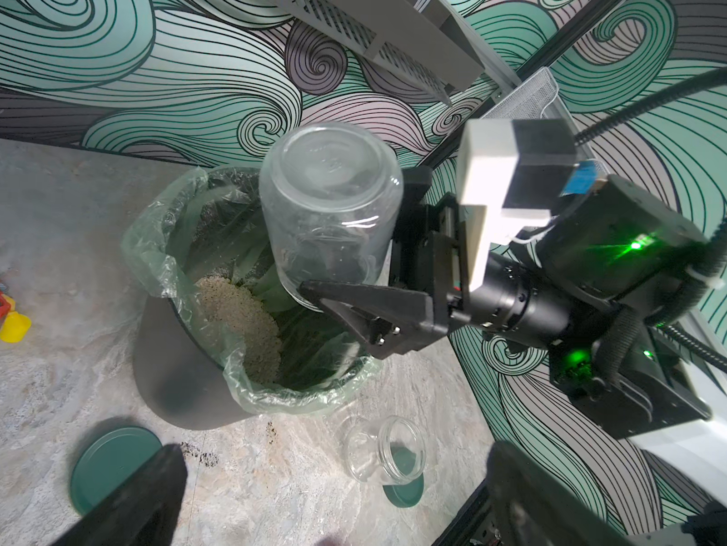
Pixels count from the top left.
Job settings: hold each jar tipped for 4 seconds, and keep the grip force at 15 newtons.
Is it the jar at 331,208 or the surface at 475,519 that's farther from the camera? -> The surface at 475,519
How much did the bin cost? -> Can't tell from the photo
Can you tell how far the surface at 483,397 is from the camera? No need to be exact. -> 83 cm
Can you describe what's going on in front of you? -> A black robot gripper is holding an upside-down clear jar over a dark bin lined with a translucent bag, which has a pile of pale grainy material inside. Another clear jar and green round lids lie on a mottled grey surface, with some dark specks scattered nearby. Behind them is a wall covered in a swirling pattern.
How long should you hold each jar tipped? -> Each jar should be held tipped for 4 seconds.
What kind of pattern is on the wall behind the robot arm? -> Swirling, wavy lines
